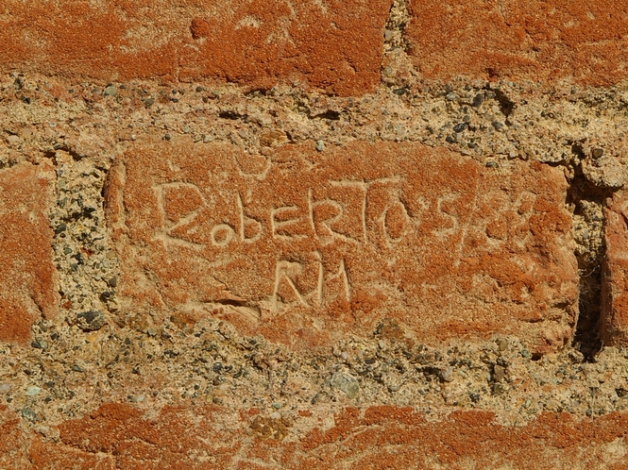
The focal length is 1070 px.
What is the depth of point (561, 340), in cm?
37.6
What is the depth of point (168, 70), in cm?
37.1
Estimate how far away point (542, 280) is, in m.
0.37
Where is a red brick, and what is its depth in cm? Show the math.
Position in the image: (347, 240)
Edge pixels: (110, 221), (574, 262)
Size in pixels = sqrt((574 - 110)^2 + (262 - 221)^2) = 466 px
Real size: about 16.0 cm
Distance = focal length * real size / size in pixels = 1070 * 16.0 / 466 = 36.7 cm
